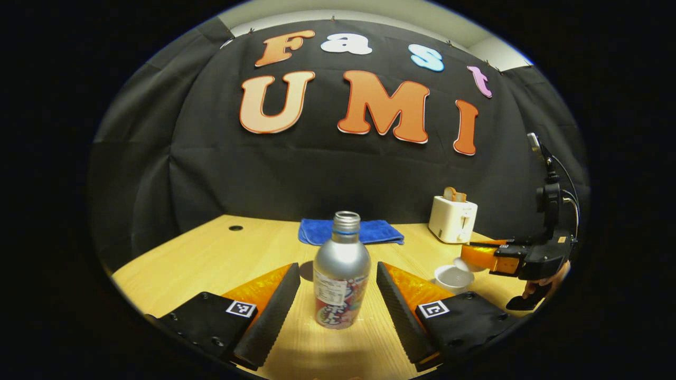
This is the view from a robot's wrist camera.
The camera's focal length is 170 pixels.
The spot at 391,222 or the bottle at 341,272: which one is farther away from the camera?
spot at 391,222
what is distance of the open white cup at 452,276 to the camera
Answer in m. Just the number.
0.218
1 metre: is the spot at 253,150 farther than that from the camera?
No
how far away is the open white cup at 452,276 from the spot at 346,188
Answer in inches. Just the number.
19.6
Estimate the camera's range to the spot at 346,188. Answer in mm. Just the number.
641
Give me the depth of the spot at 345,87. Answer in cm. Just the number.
55.5
